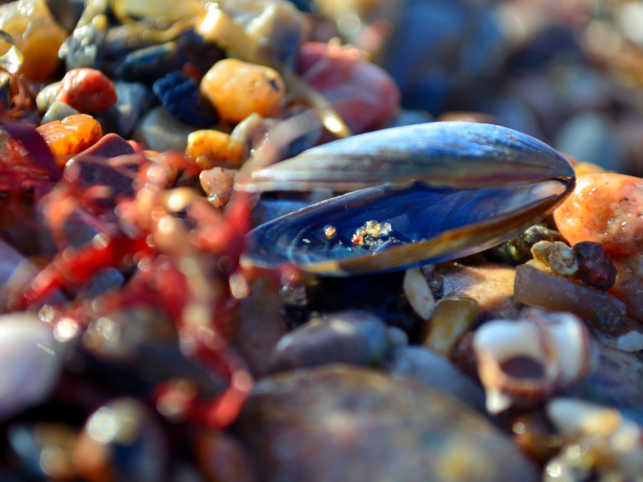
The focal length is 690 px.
In this picture, how far from the camera is the yellow pebble at (243, 90) in inches? Tell me briefly.
Looks like 4.0 inches.
Find the distance between the yellow pebble at (243, 90) and the point at (116, 8). Give it in inches. Tell me briefly.
Approximately 1.2 inches.
What's the depth of the smooth wet pebble at (334, 343) in this frame in inches? Tell me briefly.
Roughly 2.6 inches.
From this vantage point, how far off is the point at (116, 8) in inches? Tell me briefly.
Around 4.4 inches.
Depth of the small broken shell fragment at (532, 357) from the viewer in inches? Tell me briefly.
2.6 inches from the camera.
Camera-to-dark blue pebble at (184, 99) range in inches? Answer in a sentence.
That's 4.0 inches.
What's the length of the vector from the mussel shell at (415, 161) to the dark blue pebble at (184, 99) in inches? Tell me briefly.
1.7 inches
